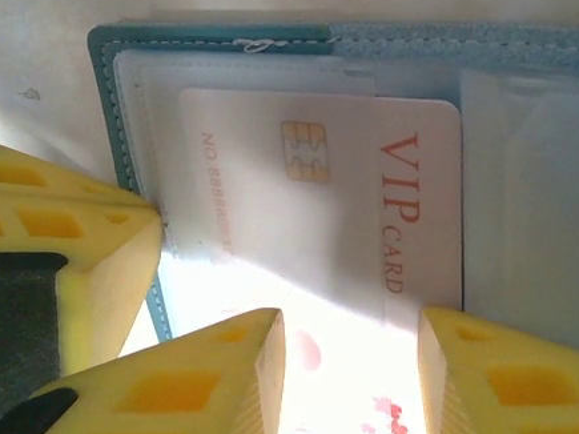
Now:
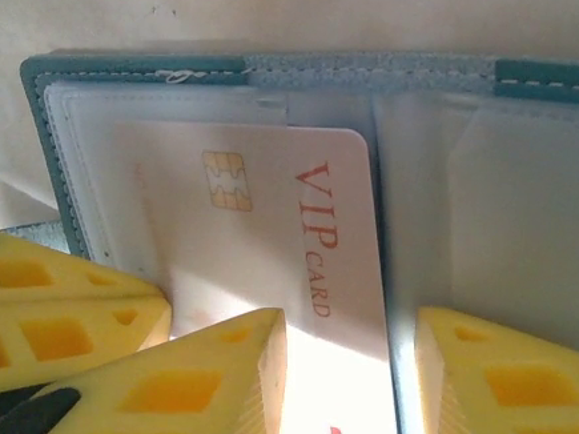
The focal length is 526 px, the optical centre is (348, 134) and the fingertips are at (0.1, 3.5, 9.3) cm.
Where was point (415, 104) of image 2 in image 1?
[506, 78]
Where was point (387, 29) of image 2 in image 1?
[486, 0]
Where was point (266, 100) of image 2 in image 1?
[354, 69]
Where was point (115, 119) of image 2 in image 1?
[187, 87]
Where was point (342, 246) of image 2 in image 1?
[423, 221]
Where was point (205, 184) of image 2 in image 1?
[281, 155]
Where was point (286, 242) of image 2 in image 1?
[363, 216]
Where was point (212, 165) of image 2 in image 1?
[290, 136]
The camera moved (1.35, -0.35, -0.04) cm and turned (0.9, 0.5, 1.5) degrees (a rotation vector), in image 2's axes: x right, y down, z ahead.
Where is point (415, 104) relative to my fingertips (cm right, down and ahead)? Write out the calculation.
Match in image 1: (506, 78)
Lens distortion: small
Without the rotation = (506, 78) rotated by (-0.9, -0.5, -1.5) degrees = (499, 82)
Disparity in x = 499 - 415 = 84 px
Pixels from centre = 499 - 348 = 151 px
Depth = (focal length * move right - pixels from centre * move ahead) / disparity = (526 * 1.35 - 151 * (-0.04)) / 84 = (710.1 - (-6.04)) / 84 = 716.14 / 84 = 8.5 cm
Right of the camera = (x - centre x) * depth / focal length = (415 - 348) * 8.5 / 526 = 1.1 cm
Down from the camera = (y - centre y) * depth / focal length = (104 - 134) * 8.5 / 526 = -0.5 cm
From the fingertips = (right, down, depth) - fingertips = (1.1, -0.5, 8.5) - (0.1, 3.5, 9.3) = (1.0, -4.0, -0.8) cm
Between the fingers? no
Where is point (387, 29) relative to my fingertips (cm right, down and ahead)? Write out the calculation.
Match in image 1: (486, 0)
Lens distortion: small
Without the rotation = (486, 0) rotated by (-0.9, -0.5, -1.5) degrees = (477, 6)
Disparity in x = 477 - 387 = 90 px
Pixels from centre = 477 - 348 = 129 px
Depth = (focal length * move right - pixels from centre * move ahead) / disparity = (526 * 1.35 - 129 * (-0.04)) / 90 = (710.1 - (-5.16)) / 90 = 715.26 / 90 = 7.9 cm
Right of the camera = (x - centre x) * depth / focal length = (387 - 348) * 7.9 / 526 = 0.6 cm
Down from the camera = (y - centre y) * depth / focal length = (29 - 134) * 7.9 / 526 = -1.6 cm
From the fingertips = (right, down, depth) - fingertips = (0.6, -1.6, 7.9) - (0.1, 3.5, 9.3) = (0.5, -5.1, -1.4) cm
Between the fingers? no
